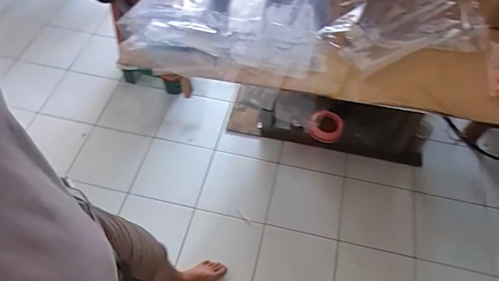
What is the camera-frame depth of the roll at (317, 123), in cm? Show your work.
Opposite edges: (307, 126), (343, 126)
Actual size parallel to the image plane ≈ 16.6 cm
Size in pixels = 343 − 307 = 36 px
Focal length ≈ 380 px
Depth = focal length × actual size / size in pixels = 380 × 16.6 / 36 = 175.2 cm
